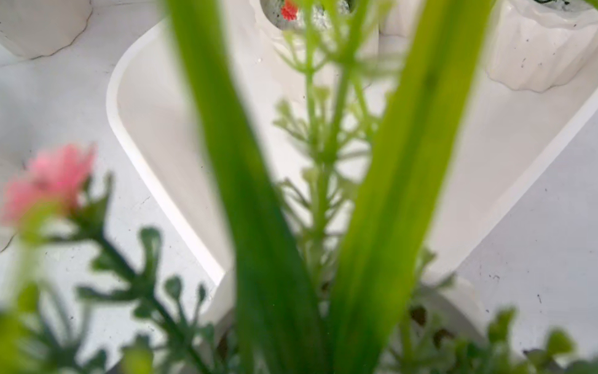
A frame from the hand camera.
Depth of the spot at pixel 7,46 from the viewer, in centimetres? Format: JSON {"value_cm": 39.3}
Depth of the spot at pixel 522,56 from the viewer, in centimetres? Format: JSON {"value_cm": 27.1}
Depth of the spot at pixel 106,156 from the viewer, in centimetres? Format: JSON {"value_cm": 35.9}
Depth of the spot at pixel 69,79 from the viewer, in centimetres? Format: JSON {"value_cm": 39.2}
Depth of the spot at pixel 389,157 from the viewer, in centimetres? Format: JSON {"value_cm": 5.9}
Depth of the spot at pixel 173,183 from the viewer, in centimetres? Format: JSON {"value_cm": 27.6}
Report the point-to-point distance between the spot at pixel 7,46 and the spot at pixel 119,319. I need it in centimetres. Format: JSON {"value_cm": 26.2}
